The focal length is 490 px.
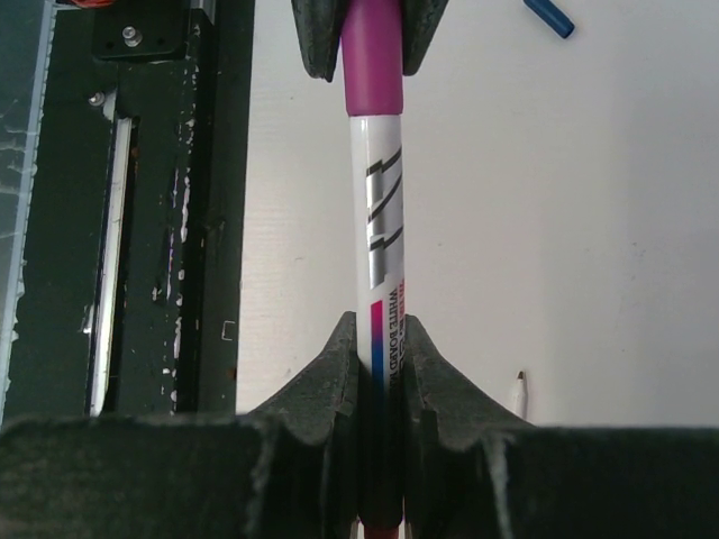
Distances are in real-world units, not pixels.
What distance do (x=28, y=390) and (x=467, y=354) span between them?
294mm

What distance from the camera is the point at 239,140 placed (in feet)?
1.176

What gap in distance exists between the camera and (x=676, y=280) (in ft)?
0.961

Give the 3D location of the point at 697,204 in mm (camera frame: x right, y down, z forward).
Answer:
(219, -42, 299)

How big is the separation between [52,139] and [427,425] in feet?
1.307

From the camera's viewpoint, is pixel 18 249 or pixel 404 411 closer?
pixel 404 411

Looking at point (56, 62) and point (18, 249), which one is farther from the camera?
point (56, 62)

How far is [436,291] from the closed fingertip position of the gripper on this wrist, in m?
0.170

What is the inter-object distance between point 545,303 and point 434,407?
0.245m

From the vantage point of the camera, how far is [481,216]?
0.318 meters

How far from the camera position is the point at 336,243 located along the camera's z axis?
330 mm

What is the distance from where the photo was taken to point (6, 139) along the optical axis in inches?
14.77

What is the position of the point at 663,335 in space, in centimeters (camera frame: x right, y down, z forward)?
(18.9, 4.1, 28.8)

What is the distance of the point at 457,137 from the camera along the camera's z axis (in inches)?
13.01

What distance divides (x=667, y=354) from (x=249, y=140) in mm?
312

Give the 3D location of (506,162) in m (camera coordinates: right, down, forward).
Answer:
(0.100, -0.073, 0.323)

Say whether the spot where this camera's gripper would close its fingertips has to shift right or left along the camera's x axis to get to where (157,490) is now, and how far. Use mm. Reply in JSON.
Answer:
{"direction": "left", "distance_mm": 21}

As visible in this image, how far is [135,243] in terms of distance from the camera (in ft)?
1.143

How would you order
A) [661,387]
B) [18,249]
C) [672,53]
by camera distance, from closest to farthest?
[661,387] < [672,53] < [18,249]

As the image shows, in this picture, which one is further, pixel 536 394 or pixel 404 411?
pixel 536 394

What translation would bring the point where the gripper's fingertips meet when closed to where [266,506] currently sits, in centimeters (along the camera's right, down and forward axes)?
(-1.5, 0.1, -11.2)

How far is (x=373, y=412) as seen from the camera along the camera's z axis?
101 mm

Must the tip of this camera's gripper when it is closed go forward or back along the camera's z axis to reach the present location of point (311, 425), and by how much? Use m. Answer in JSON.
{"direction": "back", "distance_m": 0.077}

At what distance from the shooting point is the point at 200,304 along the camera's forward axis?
1.126 ft

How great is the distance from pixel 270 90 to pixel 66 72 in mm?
159

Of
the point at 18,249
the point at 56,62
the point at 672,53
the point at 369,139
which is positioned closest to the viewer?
the point at 369,139

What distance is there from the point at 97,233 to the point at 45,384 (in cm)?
10.7
